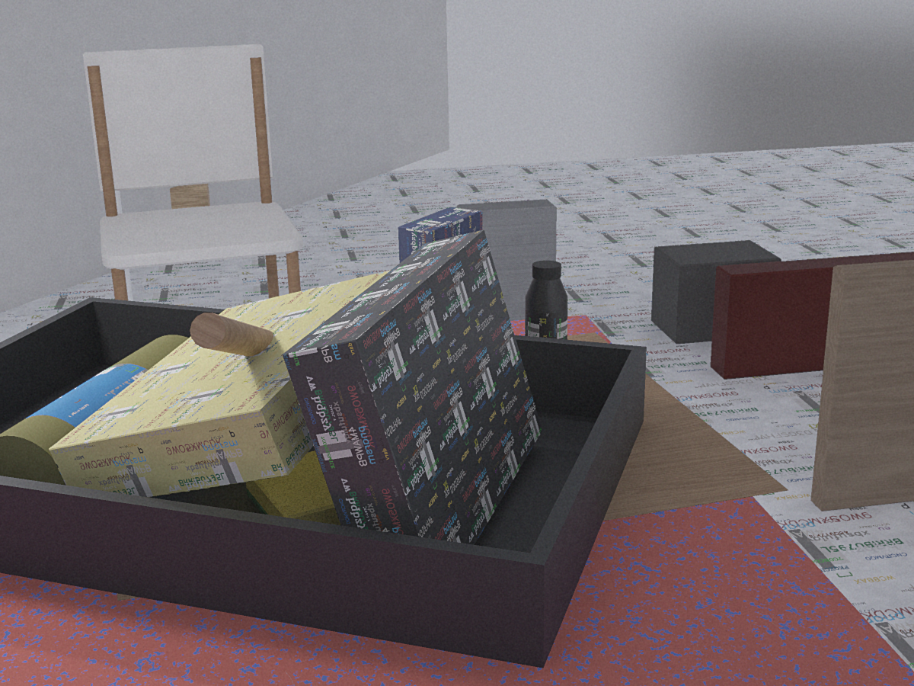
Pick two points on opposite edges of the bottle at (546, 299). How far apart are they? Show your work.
Real size ≈ 4.3 cm
Opposite edges: (525, 299), (567, 300)
Size in the image = √((567 − 525)² + (300 − 299)²) = 42 px
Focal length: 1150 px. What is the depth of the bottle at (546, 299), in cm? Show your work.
Depth = focal length × real size ÷ size in the image = 1150 × 4.3 ÷ 42 = 117.7 cm
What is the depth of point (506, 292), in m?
3.004
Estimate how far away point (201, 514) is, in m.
0.773
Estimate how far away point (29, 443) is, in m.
0.857
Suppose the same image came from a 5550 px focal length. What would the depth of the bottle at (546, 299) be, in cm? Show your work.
Depth = focal length × real size ÷ size in the image = 5550 × 4.3 ÷ 42 = 568.2 cm
